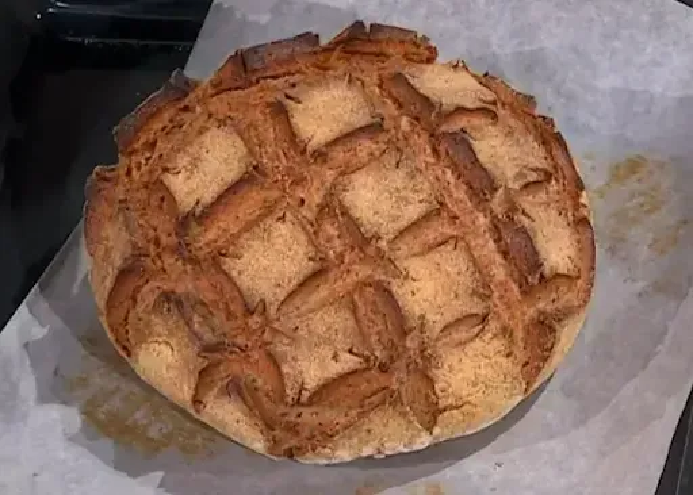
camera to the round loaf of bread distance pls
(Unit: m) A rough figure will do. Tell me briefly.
Looks like 0.89 m.
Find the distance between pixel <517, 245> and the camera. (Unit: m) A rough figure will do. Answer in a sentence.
The camera is 0.90 m from pixel <517, 245>.
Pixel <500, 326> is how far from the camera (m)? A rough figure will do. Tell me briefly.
0.90 m or so.
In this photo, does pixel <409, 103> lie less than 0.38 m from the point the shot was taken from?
no
